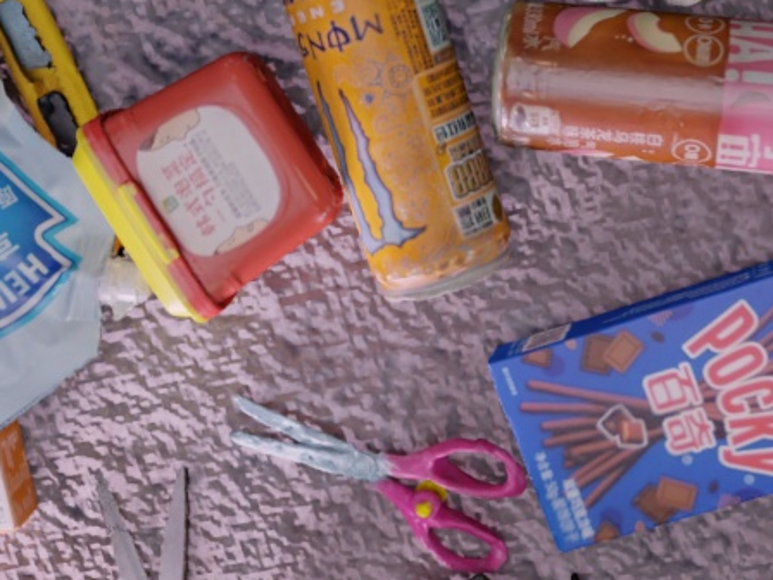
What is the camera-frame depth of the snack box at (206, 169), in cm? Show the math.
Edges: (98, 115), (220, 312)
Real span across the line of sight ≈ 9.2 cm
Span in pixels = √((220 − 98)² + (312 − 115)²) = 232 px
Focal length ≈ 1580 px
Distance from the camera = focal length × real span / span in pixels = 1580 × 9.2 / 232 = 62.7 cm
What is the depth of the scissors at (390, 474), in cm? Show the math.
Edges: (231, 435), (525, 489)
Real span across the line of sight ≈ 12.5 cm
Span in pixels = √((525 − 231)² + (489 − 435)²) = 299 px
Distance from the camera = focal length × real span / span in pixels = 1580 × 12.5 / 299 = 66.1 cm
